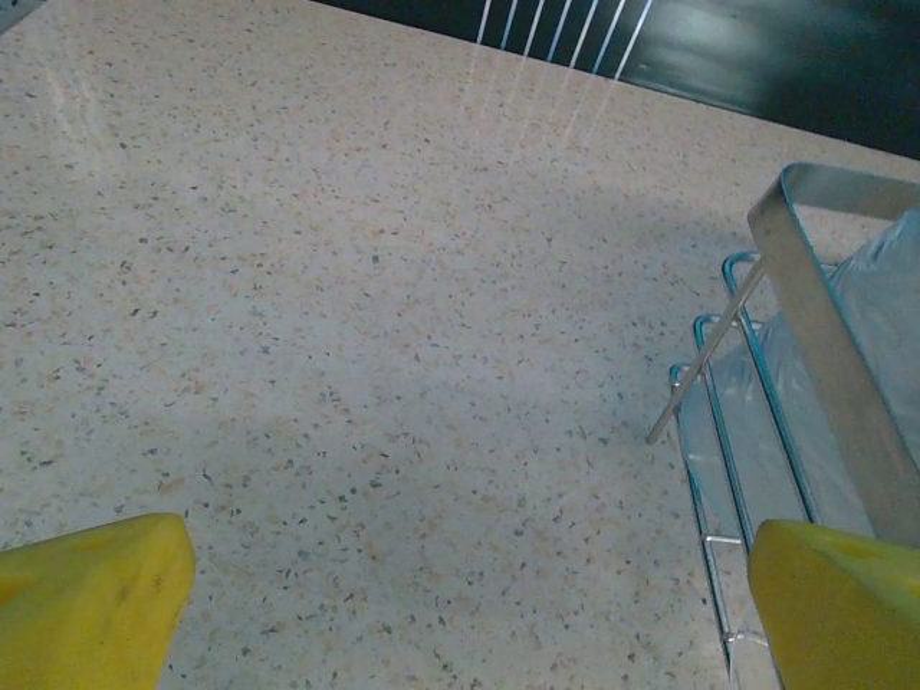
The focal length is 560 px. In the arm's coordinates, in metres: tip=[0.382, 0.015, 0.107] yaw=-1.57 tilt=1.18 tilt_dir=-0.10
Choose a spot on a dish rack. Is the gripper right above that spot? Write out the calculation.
Dish rack: at (877, 456)
Where the gripper would land: (391, 658)
Offset right in the image: about 0.079 m
Offset up in the image: about 0.021 m
Image right, in the arm's axes = (cos(yaw), sin(yaw)) = (cos(-1.57), sin(-1.57)) = (0.001, -1.000)
Image up, in the arm's axes = (-sin(yaw), cos(yaw)) = (1.000, 0.001)
Move = offset right * image right + offset up * image up = 0.079 * (0.001, -1.000) + 0.021 * (1.000, 0.001) = (0.021, -0.079) m
Target = tip + move = (0.382, 0.015) + (0.021, -0.079) = (0.403, -0.064) m
Distance to move = sqrt(0.021^2 + (-0.079)^2) = 0.082 m
Lined up (within 0.02 m)? 0.082 >= 0.02, so no
